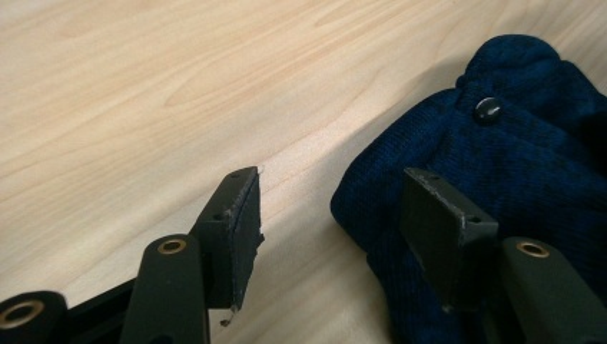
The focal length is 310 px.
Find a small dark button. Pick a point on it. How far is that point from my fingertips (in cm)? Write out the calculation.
Where the fingertips would meet: pixel (330, 192), depth ≈ 11.4 cm
Small dark button: pixel (488, 108), depth ≈ 13.0 cm
Forward = object depth − fingertip depth = 13.0 − 11.4 = 1.6 cm
Right of the fingertips ≈ 6.9 cm
Down from the fingertips ≈ -3.4 cm
Distance = √(forward² + right² + down²) = √(1.6² + 6.9² + (-3.4)²) = 7.9 cm
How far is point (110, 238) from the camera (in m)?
0.124
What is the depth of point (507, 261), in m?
0.062
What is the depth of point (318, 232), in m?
0.135
